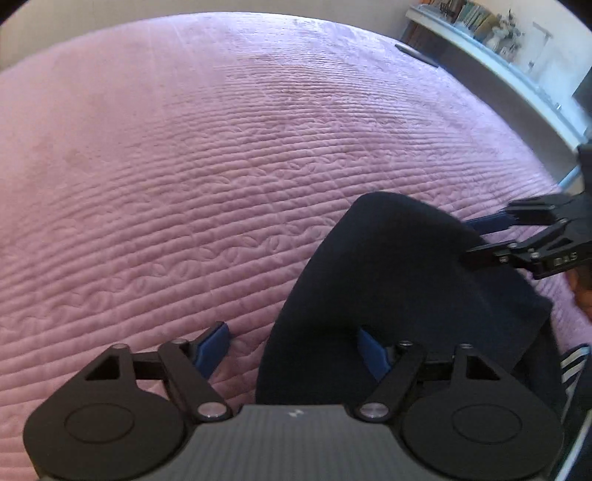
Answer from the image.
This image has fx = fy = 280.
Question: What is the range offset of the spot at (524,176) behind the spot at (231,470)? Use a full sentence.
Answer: The additional distance from the camera to the spot at (524,176), beyond the spot at (231,470), is 35 cm.

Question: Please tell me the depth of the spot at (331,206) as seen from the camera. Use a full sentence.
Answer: Along the camera's viewing axis, the spot at (331,206) is 21 cm out.

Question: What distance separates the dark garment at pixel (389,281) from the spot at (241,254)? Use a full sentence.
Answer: A string stretched from the dark garment at pixel (389,281) to the spot at (241,254) would measure 9 cm.

